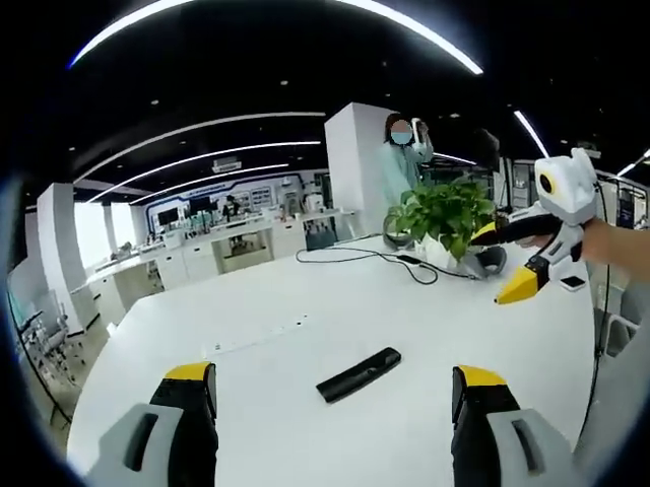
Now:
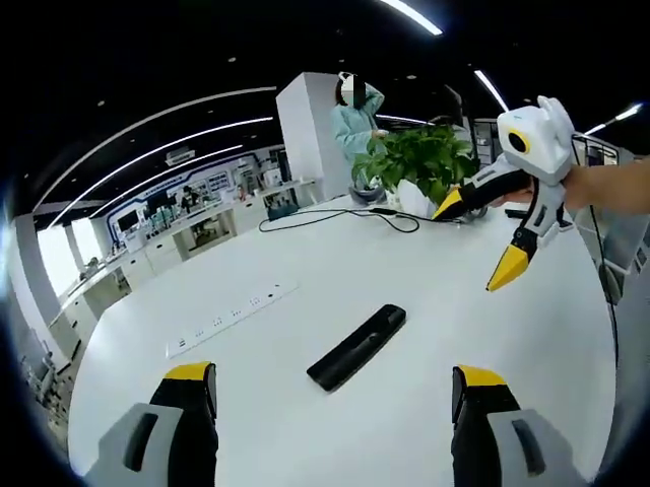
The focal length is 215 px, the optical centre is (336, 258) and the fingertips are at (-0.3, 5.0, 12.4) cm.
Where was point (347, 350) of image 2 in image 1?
[349, 376]
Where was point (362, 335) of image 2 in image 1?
[361, 368]
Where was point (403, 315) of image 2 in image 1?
[399, 357]
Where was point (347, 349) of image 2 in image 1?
[349, 376]
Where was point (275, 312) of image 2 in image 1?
[294, 340]
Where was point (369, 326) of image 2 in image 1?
[369, 362]
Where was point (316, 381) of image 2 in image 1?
[322, 395]
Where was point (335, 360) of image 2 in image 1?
[338, 382]
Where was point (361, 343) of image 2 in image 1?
[360, 373]
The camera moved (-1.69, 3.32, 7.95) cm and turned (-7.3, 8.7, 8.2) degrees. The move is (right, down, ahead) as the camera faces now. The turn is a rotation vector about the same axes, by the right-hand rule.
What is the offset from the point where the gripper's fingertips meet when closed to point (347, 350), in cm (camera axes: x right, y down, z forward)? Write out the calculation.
In image 1: (349, 376)
Lens distortion: too large to triangulate
Depth ≈ 23.4 cm
Right of the camera ≈ 1.3 cm
Down from the camera ≈ 10.7 cm
Offset = (right, down, depth) − fingertips = (1.3, 10.7, 23.4) − (-0.3, 5.0, 12.4) = (1.6, 5.7, 11.0) cm
Is that point where the fingertips would close? no
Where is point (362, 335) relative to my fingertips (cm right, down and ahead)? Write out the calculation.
In image 1: (361, 368)
Lens distortion: too large to triangulate
Depth ≈ 25.2 cm
Right of the camera ≈ 3.2 cm
Down from the camera ≈ 9.4 cm
Offset = (right, down, depth) − fingertips = (3.2, 9.4, 25.2) − (-0.3, 5.0, 12.4) = (3.5, 4.4, 12.8) cm
Is that point where the fingertips would close? no
